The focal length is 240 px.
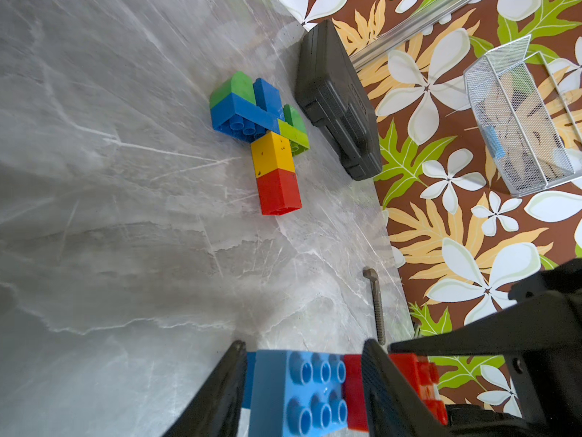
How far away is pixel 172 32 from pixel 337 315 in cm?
34.7

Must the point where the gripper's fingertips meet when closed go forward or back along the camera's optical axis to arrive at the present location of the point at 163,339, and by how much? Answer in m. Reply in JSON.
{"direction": "forward", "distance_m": 0.063}

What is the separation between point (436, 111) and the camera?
0.62 m

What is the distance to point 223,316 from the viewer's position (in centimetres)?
19.7

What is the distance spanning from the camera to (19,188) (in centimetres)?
12.5

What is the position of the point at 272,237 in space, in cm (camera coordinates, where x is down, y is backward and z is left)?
(2.0, -26.7, 1.9)

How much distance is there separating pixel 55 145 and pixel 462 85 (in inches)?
29.75

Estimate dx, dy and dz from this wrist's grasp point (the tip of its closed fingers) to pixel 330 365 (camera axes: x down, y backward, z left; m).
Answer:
(0.018, -0.025, -0.015)

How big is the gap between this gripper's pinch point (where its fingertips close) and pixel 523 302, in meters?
0.10

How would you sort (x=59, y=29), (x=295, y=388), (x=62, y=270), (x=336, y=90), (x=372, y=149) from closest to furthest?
(x=295, y=388) < (x=62, y=270) < (x=59, y=29) < (x=336, y=90) < (x=372, y=149)

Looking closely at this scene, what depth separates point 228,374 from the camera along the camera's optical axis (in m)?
0.08

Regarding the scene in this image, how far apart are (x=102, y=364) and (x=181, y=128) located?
159mm

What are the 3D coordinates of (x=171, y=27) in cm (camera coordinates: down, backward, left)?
(-16.0, -22.4, 10.6)

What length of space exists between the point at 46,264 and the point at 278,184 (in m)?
0.17

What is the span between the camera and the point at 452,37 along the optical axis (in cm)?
58.5

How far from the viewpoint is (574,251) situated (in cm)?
48.7

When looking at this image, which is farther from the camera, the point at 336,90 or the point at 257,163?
the point at 336,90

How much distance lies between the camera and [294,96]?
39.3 cm

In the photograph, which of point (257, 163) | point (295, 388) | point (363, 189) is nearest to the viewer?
point (295, 388)

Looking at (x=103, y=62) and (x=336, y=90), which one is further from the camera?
(x=336, y=90)

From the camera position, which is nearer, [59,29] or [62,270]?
[62,270]

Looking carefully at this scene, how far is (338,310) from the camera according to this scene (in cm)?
34.3

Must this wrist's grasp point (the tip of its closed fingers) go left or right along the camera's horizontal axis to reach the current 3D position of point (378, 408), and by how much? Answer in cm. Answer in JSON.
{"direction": "right", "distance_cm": 2.4}

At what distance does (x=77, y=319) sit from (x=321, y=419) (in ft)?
0.42

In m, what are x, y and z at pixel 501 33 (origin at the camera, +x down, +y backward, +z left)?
(-0.397, -0.531, -0.483)

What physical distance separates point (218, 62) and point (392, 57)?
1.999ft

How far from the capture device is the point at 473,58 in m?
0.56
